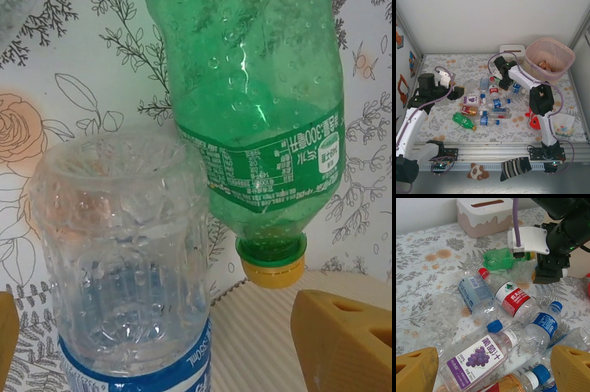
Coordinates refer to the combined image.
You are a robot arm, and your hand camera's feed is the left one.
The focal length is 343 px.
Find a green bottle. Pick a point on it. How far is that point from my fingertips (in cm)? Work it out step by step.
Where the fingertips would meet: pixel (154, 307), depth ≈ 9.4 cm
Green bottle: pixel (256, 106), depth ≈ 10.5 cm
Ahead = object depth - fingertip depth = 10.5 - 9.4 = 1.1 cm
Right of the fingertips ≈ 3.1 cm
Down from the fingertips ≈ -5.8 cm
Distance = sqrt(ahead^2 + right^2 + down^2) = sqrt(1.1^2 + 3.1^2 + (-5.8)^2) = 6.7 cm
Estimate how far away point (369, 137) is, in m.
0.210
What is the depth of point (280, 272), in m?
0.155
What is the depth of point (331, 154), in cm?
11.4
